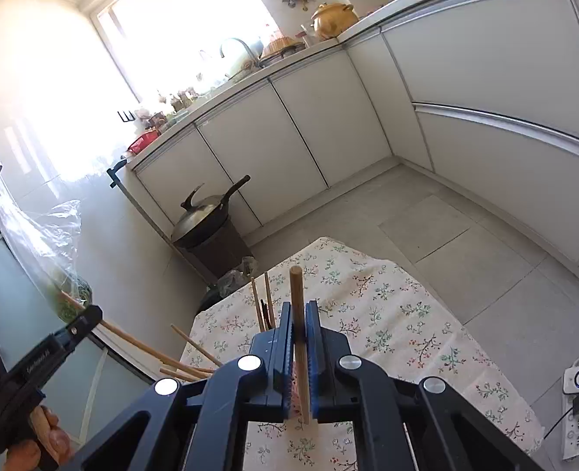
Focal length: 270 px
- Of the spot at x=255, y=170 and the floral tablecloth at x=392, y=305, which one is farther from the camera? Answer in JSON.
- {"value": "spot at x=255, y=170"}
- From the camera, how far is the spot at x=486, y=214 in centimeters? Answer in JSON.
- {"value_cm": 78.2}
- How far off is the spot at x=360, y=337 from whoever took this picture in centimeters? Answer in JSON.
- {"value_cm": 42.4}
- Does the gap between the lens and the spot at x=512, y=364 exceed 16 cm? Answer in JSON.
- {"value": true}
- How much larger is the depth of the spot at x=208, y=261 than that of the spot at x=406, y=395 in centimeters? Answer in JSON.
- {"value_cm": 111.9}
